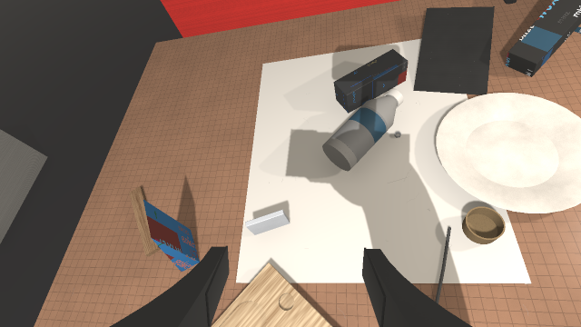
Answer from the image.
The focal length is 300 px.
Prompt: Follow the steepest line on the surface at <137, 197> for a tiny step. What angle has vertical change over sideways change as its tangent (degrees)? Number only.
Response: 1

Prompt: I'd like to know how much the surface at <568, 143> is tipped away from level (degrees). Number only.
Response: 21

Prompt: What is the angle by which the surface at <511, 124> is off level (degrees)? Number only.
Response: 1

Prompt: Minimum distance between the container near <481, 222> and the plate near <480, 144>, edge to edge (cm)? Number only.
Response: 0.8

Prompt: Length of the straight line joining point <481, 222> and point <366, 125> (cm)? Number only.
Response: 20.3

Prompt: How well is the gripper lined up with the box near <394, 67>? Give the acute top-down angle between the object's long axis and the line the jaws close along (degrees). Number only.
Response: 28

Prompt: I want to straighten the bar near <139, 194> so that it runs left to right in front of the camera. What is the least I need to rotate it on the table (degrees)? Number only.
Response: 60

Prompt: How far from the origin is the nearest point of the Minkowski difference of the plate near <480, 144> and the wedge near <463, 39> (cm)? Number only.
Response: 2.3

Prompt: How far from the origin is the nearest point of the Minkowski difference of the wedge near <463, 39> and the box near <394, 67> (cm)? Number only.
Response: 1.6

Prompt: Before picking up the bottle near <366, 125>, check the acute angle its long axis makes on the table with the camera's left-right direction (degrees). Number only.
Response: 45

